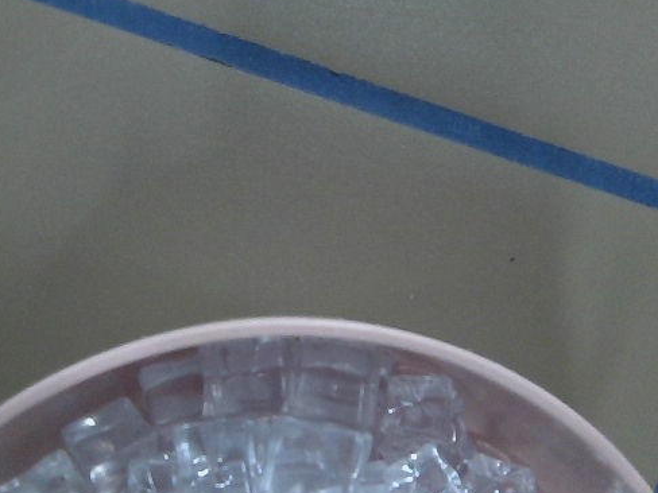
I need to know: is pixel (293, 136) over 90 millimeters from the camera?
yes
distance from camera to pixel (645, 402)? A rough figure will do.
roughly 239 millimeters
Is pixel (306, 415) less than 300 millimeters from the camera?
yes
